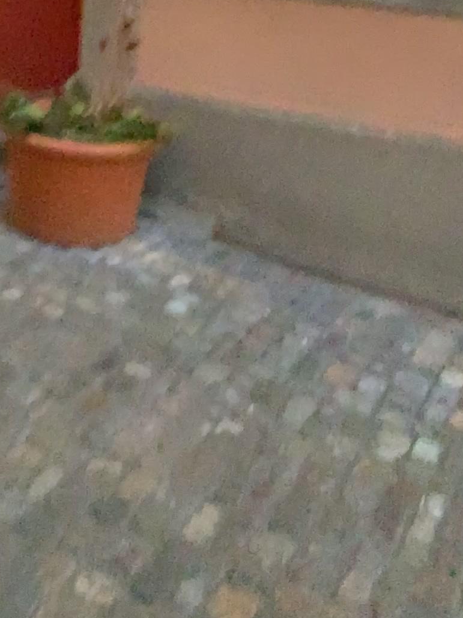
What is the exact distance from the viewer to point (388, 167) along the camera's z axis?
3.01 meters

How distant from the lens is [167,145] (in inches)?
130

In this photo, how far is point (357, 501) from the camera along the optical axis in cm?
211

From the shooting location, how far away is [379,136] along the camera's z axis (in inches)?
118

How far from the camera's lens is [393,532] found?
204cm

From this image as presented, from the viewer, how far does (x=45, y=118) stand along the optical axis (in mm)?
3174

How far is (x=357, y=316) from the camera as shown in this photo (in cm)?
298

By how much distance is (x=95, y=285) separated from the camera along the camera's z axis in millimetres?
2881

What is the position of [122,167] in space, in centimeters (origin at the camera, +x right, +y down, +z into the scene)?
(-34, -45, 301)

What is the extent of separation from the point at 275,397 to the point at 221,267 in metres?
0.82

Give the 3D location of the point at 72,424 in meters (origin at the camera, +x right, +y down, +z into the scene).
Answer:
(-0.36, 0.26, 2.17)

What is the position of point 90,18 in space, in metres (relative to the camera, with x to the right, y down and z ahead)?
(-0.49, -1.02, 3.28)

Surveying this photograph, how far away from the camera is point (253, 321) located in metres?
2.83
